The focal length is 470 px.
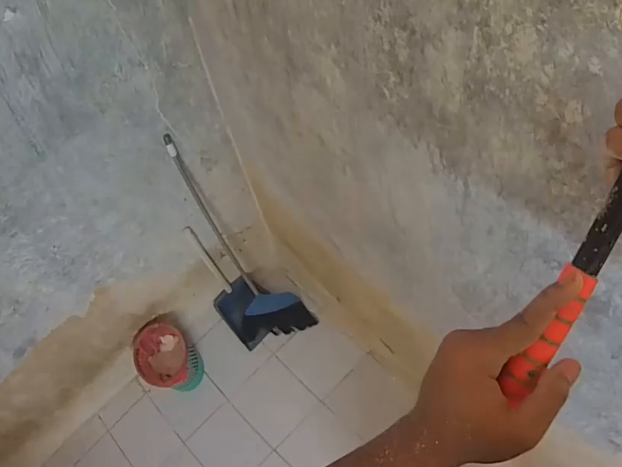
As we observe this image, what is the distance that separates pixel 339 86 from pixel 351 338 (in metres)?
1.43

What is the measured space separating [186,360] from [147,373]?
0.18 metres

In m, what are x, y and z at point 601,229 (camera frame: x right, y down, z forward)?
(0.169, 0.000, 0.235)

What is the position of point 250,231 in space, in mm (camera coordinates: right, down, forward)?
(-259, -7, 1965)

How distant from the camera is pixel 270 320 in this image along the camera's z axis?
202.0 centimetres

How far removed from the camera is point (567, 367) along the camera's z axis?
23.7cm

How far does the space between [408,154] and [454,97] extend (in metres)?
0.18

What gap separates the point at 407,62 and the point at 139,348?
1.62m

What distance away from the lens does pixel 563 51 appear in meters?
0.34

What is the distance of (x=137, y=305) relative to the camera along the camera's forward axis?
1803 mm

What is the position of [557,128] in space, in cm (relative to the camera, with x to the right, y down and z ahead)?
(23.8, -10.3, 40.1)

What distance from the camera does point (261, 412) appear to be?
71.86 inches

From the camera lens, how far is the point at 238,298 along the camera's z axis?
2069 millimetres

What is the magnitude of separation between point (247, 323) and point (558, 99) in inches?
70.41

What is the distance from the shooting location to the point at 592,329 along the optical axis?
57.1 centimetres

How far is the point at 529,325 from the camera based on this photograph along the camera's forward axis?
24.6 centimetres

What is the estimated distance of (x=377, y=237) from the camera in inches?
39.96
